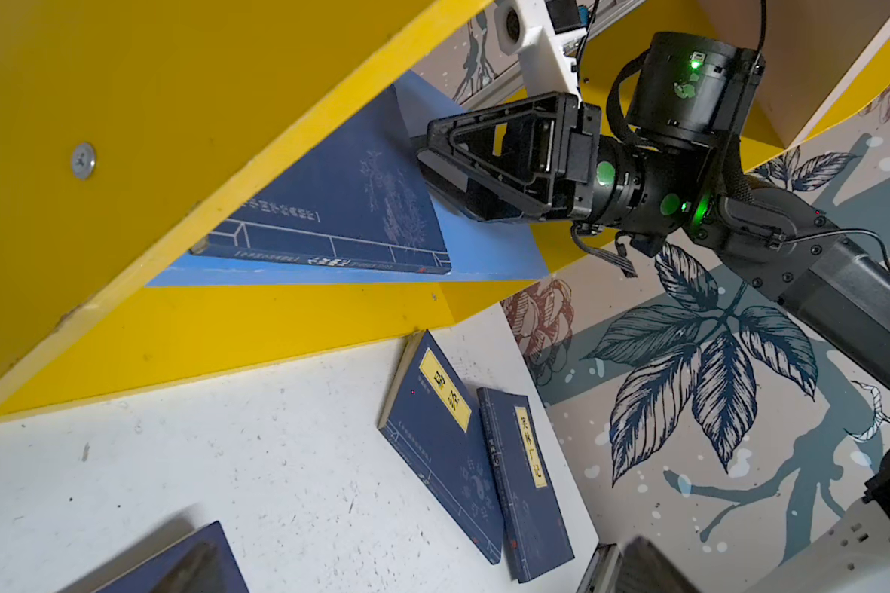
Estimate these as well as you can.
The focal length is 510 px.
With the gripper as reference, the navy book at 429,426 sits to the right.
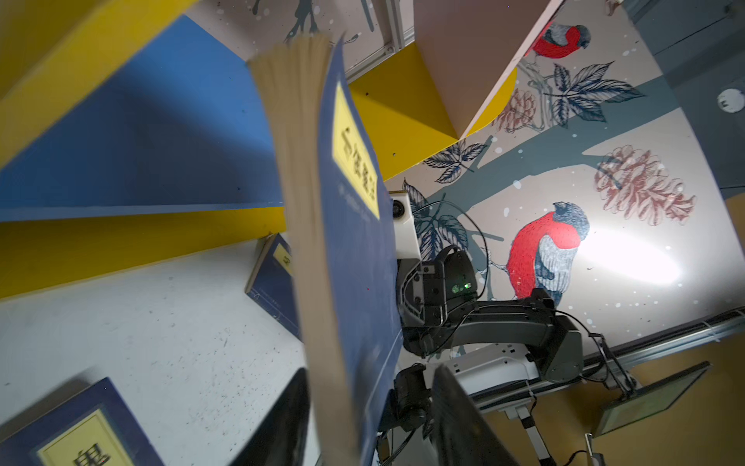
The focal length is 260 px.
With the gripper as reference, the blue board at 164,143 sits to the left.
